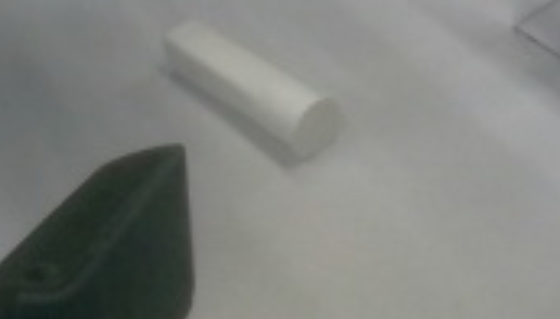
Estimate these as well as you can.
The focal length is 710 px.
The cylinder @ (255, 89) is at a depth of 288 millimeters.
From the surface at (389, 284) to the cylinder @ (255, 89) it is 96 millimeters.
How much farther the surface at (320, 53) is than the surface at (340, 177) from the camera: 51 millimeters.
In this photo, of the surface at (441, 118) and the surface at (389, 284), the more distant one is the surface at (441, 118).
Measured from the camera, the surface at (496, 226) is 255 millimeters away.
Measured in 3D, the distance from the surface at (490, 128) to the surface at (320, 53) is 89 millimeters.
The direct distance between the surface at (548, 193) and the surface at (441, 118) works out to 57 millimeters.
